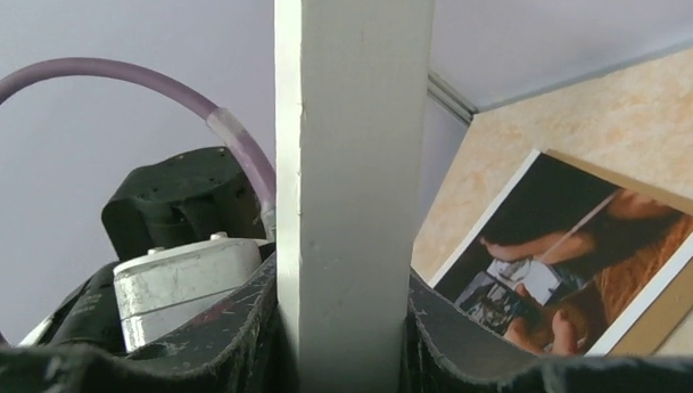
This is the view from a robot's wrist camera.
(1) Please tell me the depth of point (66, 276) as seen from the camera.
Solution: About 68.0 cm
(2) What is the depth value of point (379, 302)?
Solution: About 8.9 cm
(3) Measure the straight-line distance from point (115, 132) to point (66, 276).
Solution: About 21.3 cm
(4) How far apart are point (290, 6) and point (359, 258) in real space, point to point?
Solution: About 4.2 cm
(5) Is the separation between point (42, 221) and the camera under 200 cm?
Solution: Yes
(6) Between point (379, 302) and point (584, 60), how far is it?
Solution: About 75.8 cm
